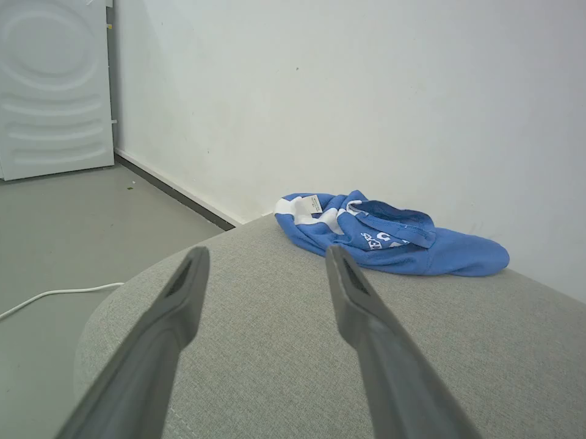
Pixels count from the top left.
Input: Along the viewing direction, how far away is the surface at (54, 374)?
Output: 58.7 centimetres
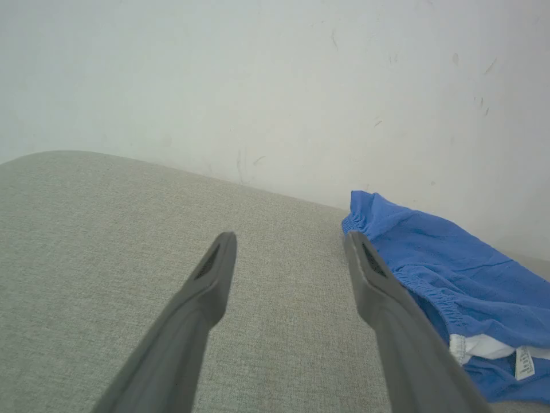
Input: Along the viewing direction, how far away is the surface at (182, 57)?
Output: 48.8 centimetres
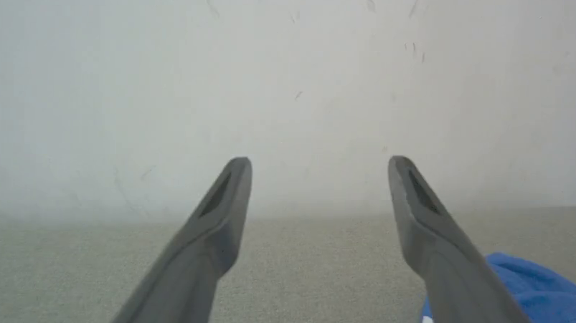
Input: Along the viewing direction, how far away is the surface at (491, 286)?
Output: 6.3 centimetres
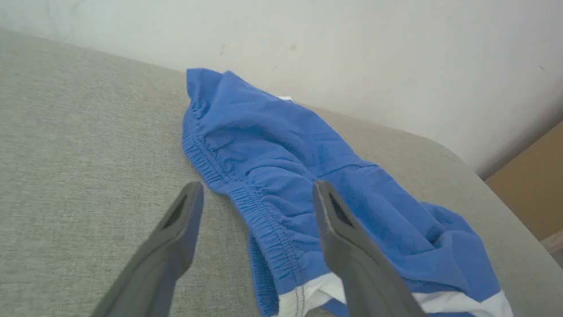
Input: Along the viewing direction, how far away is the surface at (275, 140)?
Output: 24.7 centimetres
